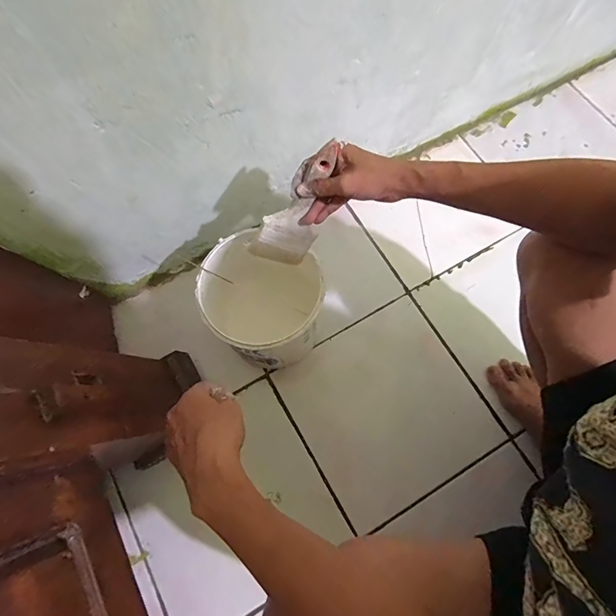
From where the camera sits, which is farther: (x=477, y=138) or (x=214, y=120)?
(x=477, y=138)

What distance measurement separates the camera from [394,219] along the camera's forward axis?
2.530 ft

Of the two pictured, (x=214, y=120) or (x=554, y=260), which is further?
(x=214, y=120)

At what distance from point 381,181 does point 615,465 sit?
0.31 m

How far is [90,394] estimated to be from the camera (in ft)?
1.27

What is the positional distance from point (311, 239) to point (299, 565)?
0.37 meters

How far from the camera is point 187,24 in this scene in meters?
0.38

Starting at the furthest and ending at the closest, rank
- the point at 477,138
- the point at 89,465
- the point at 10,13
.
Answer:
the point at 477,138
the point at 89,465
the point at 10,13

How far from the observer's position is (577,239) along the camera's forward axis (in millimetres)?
372

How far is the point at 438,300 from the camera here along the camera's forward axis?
0.73 metres

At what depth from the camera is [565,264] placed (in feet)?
1.27

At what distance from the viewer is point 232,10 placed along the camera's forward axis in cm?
39.4

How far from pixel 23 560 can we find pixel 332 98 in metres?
0.63

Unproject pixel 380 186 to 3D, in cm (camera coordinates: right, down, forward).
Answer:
(7.8, -13.1, 41.9)

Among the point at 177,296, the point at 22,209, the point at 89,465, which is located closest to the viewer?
the point at 89,465

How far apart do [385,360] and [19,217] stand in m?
0.59

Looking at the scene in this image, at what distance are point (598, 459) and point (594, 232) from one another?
209mm

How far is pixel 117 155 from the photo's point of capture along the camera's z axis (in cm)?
47.4

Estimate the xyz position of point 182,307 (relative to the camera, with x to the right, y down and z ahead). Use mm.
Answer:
(-245, -1, 753)

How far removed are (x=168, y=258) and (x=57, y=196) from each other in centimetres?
26.7

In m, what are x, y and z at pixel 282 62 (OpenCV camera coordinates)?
(-0.031, -0.302, 0.477)

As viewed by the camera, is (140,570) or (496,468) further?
(496,468)

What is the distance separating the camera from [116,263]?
2.166 ft
